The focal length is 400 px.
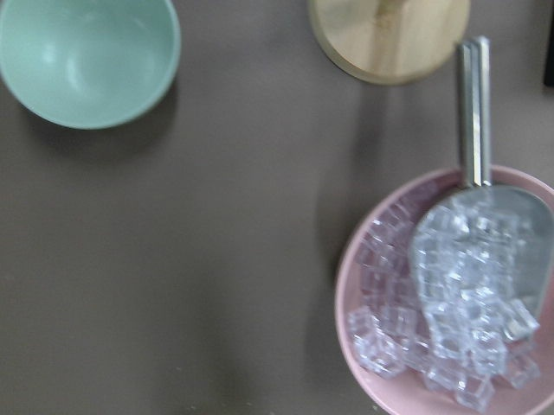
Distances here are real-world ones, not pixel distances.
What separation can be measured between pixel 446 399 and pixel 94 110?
401 millimetres

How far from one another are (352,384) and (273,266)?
0.14m

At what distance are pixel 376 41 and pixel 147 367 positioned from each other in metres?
0.37

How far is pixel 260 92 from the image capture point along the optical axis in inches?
14.68

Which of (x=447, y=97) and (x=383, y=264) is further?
(x=447, y=97)

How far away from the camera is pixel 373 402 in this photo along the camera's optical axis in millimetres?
385

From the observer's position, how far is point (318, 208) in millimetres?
381

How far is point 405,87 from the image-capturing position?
388mm

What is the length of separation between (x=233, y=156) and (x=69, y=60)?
16.9cm

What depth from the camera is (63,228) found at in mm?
366

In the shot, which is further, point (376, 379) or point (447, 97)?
point (447, 97)

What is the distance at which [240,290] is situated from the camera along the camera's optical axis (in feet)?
1.24

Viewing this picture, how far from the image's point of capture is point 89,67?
1.192ft

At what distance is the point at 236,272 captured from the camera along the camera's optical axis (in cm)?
37.6

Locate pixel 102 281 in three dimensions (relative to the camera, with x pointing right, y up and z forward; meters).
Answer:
(-0.161, -0.070, 0.368)

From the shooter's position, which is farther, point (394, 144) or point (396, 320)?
point (394, 144)

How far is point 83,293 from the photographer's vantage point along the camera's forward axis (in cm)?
36.6

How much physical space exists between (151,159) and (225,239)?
0.333 feet

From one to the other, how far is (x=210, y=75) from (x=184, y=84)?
0.03 meters

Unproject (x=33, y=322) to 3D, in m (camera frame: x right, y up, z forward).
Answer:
(-0.222, -0.106, 0.363)

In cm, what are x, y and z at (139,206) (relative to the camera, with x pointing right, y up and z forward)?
(-12.7, 0.0, 37.0)
